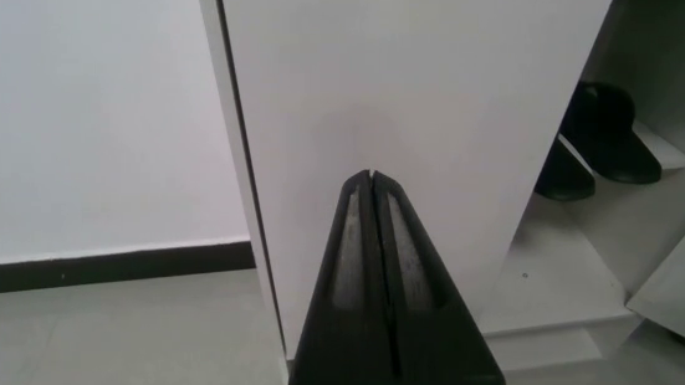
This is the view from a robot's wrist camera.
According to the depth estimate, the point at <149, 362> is 0.637 metres from the camera.
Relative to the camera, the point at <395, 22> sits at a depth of 0.242 metres.
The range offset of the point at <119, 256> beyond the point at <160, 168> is 0.096 metres.
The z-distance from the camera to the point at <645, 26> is 0.523 metres.
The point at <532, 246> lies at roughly 0.637 metres from the camera.
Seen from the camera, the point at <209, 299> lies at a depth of 0.721 metres.
